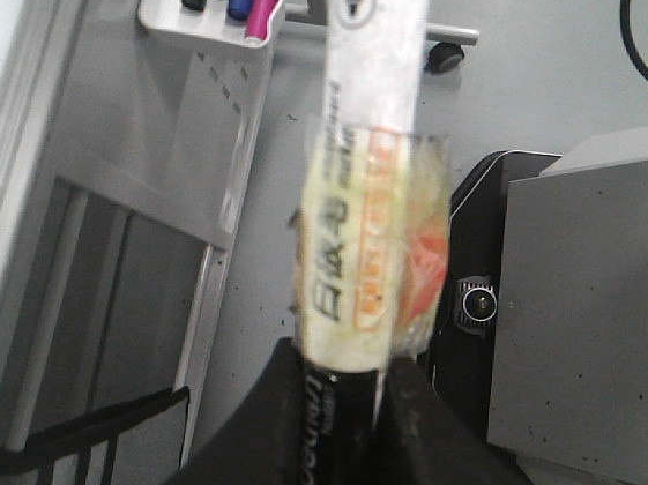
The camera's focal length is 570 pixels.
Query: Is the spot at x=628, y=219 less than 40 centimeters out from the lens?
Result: No.
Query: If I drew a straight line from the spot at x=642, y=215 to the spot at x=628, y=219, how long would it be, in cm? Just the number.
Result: 1.8
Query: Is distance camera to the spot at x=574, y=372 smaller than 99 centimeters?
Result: Yes.
